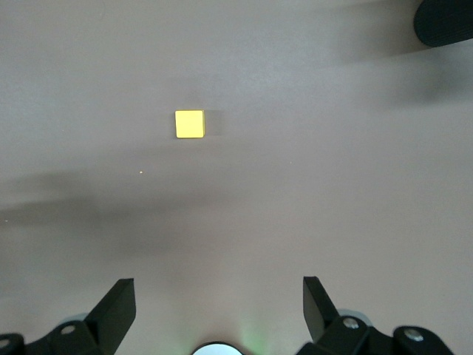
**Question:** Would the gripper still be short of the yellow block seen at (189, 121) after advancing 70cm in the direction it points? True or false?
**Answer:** false

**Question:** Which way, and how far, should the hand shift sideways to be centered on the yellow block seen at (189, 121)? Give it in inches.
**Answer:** left by 2.9

